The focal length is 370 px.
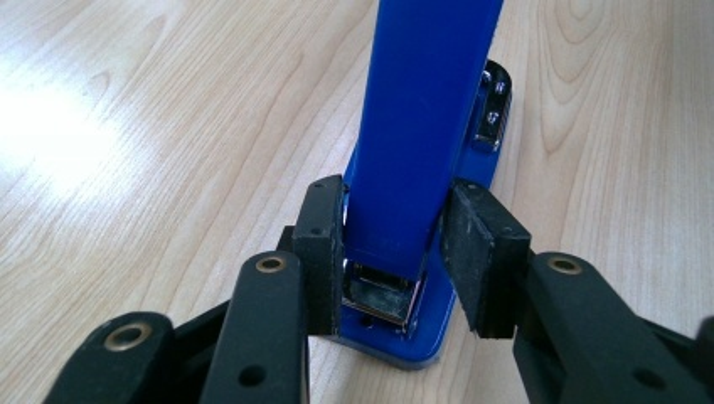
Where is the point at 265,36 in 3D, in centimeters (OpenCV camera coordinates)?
(-5.1, -9.2, 20.1)

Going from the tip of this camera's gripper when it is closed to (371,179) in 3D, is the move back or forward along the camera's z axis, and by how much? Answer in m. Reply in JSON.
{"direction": "back", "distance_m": 0.025}

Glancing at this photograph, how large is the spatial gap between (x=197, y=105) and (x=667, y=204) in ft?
0.683

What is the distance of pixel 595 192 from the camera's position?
14.6 centimetres

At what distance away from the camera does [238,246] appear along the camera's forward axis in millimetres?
140

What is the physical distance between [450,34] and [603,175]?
11.3 cm

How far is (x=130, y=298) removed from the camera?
0.132 meters

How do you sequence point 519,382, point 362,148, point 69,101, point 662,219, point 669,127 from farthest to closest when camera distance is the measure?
point 69,101, point 669,127, point 662,219, point 519,382, point 362,148

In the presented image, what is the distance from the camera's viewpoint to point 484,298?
0.227ft

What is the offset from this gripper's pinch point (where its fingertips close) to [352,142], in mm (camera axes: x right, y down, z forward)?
(-12, -34, 49)

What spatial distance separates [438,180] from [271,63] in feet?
0.458

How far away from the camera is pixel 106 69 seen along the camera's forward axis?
0.632 feet

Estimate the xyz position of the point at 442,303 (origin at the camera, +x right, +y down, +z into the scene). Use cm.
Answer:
(2.7, 3.2, 11.7)

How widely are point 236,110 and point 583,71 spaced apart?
170 mm

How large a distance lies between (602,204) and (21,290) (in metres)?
0.224

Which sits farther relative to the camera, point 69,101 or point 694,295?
point 69,101

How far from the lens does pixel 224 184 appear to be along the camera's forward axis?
155 millimetres

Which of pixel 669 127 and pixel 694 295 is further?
pixel 669 127

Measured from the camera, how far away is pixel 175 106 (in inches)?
6.98

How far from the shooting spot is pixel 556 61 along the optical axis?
0.182 metres

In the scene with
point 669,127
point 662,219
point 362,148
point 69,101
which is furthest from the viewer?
point 69,101

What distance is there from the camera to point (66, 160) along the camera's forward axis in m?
0.164

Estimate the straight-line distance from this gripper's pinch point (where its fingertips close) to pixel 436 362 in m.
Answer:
0.048

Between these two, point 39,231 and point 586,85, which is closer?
point 39,231

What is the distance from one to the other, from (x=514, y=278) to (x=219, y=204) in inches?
4.71

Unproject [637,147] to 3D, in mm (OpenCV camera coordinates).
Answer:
(120, -24, 156)

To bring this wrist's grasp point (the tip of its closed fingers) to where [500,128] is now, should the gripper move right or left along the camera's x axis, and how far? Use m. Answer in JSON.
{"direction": "right", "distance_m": 0.047}
